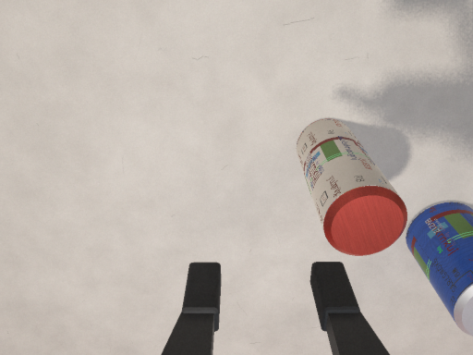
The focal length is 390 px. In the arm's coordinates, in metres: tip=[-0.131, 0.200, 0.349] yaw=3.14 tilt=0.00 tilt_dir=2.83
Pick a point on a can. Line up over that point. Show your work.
Can: at (349, 190)
Where the gripper would land: (245, 72)
Offset right in the picture ~ 0.061 m
Offset up in the picture ~ -0.044 m
Picture right, in the arm's axes = (cos(yaw), sin(yaw)) = (cos(3.14), sin(3.14)) = (-1.000, 0.002)
Picture up, in the arm's axes = (-sin(yaw), cos(yaw)) = (-0.002, -1.000)
Move = offset right * picture right + offset up * picture up = 0.061 * (-1.000, 0.002) + (-0.044) * (-0.002, -1.000) = (-0.061, 0.044) m
New position = tip + move = (-0.131, 0.200) + (-0.061, 0.044) = (-0.192, 0.244) m
Length of the move = sqrt((-0.061)**2 + 0.044**2) = 0.075 m
Lined up before the move (within 0.02 m)? 0.075 >= 0.02, so no
